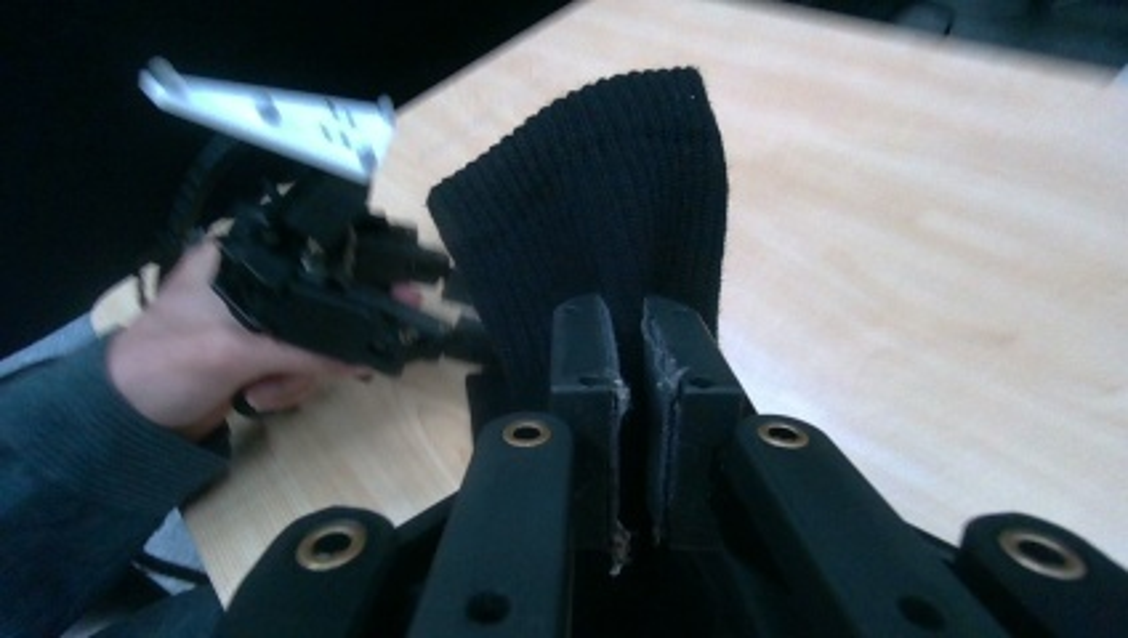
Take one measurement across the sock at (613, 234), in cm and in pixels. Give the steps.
Real span ≈ 5.0 cm
Edges: (473, 296), (726, 186)
Apparent span = √((726 − 473)² + (296 − 186)²) = 276 px
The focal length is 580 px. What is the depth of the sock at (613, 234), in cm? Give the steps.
Distance = focal length × real span / apparent span = 580 × 5.0 / 276 = 10.5 cm
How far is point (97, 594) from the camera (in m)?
0.288
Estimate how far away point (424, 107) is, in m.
0.539
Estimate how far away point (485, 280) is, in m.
0.100
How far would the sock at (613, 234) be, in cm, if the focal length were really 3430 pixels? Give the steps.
Distance = focal length × real span / apparent span = 3430 × 5.0 / 276 = 62.1 cm
